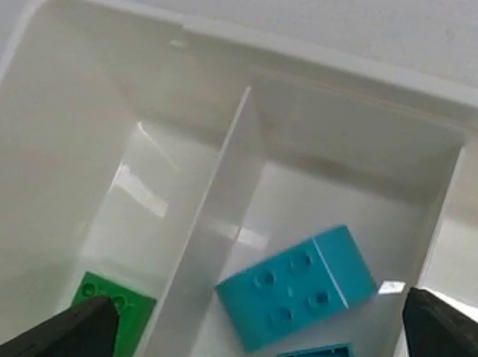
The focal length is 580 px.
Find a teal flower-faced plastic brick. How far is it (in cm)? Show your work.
Location: (321, 278)
Opposite edges: (231, 320), (362, 258)
Size in pixels = √((362 - 231)² + (320 - 258)²) = 145 px
Real size ≈ 5.9 cm
Distance from the camera = focal length · real size / size in pixels = 580 · 5.9 / 145 = 23.6 cm
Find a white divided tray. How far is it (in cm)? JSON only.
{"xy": [150, 149], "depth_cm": 30.3}
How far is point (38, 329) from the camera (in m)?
0.117
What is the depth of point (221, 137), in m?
0.293
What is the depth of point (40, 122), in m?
0.243
